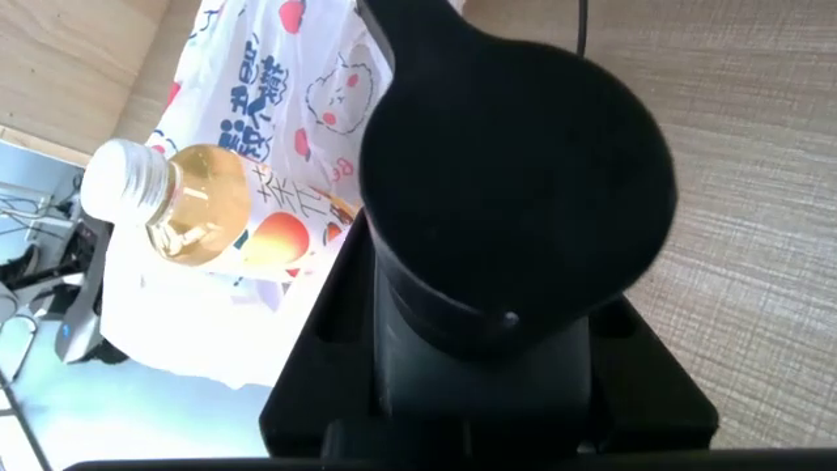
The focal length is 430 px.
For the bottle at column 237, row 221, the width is 6.7 centimetres.
